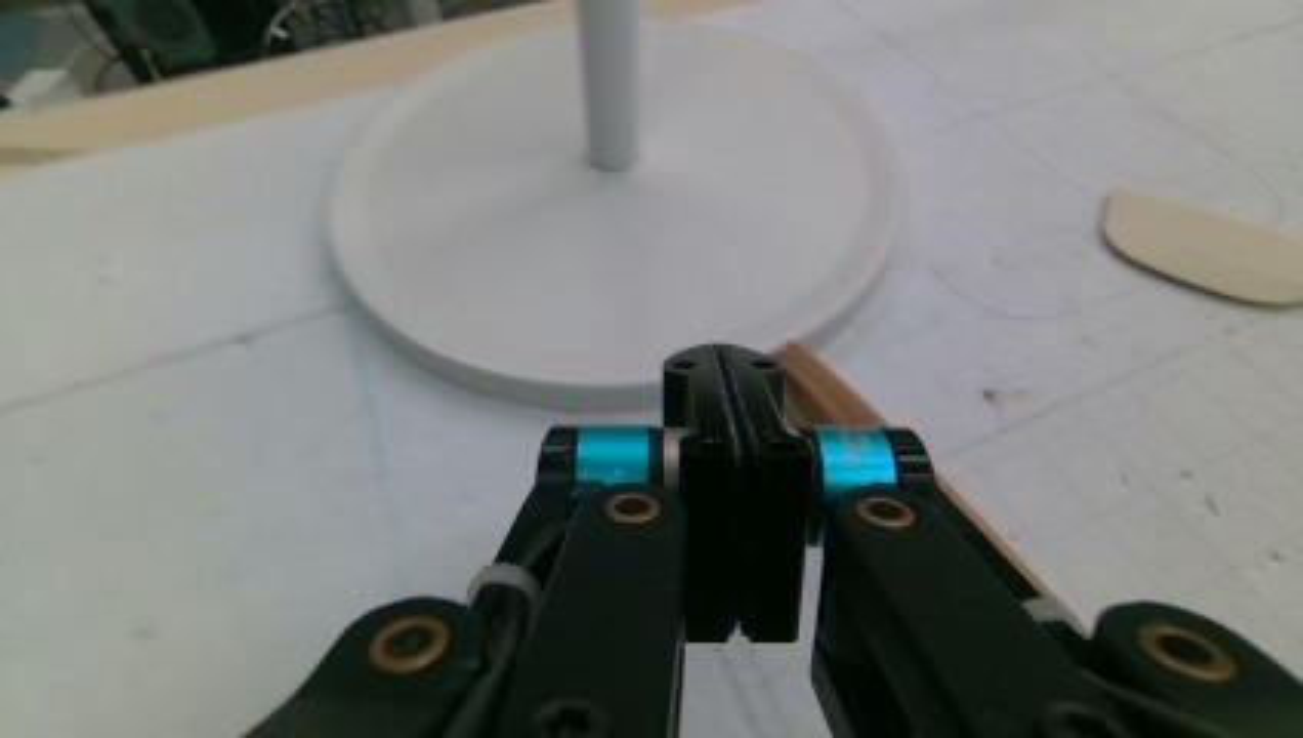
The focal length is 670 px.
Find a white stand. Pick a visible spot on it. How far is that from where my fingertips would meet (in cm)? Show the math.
Where the fingertips would meet: at (708, 411), depth ≈ 11.4 cm
White stand: at (545, 269), depth ≈ 21.3 cm
Forward = object depth - fingertip depth = 21.3 - 11.4 = 9.9 cm
Right of the fingertips ≈ -4.4 cm
Down from the fingertips ≈ -3.9 cm
Straight-line distance = sqrt(forward^2 + right^2 + down^2) = sqrt(9.9^2 + (-4.4)^2 + (-3.9)^2) = 11.5 cm
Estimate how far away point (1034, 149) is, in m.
0.264
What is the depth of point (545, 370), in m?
0.189
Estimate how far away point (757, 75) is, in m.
0.278
